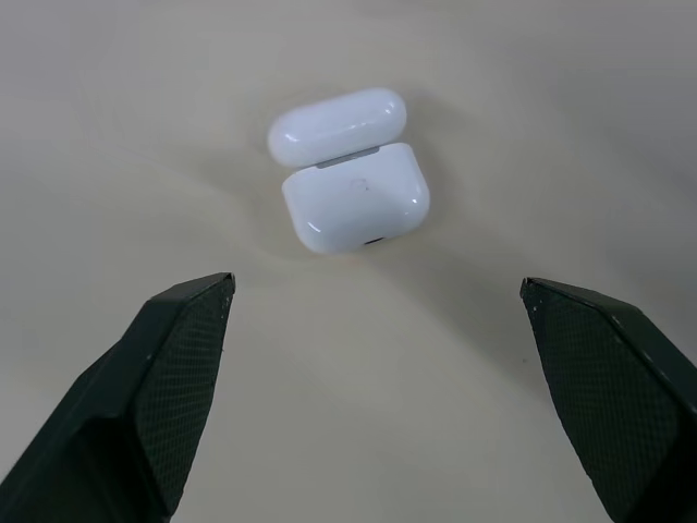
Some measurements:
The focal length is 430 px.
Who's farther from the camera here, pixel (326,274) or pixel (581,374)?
pixel (326,274)
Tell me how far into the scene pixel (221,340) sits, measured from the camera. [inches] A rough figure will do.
4 inches
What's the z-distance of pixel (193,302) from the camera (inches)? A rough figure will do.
3 inches
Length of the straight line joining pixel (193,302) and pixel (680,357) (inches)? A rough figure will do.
3 inches
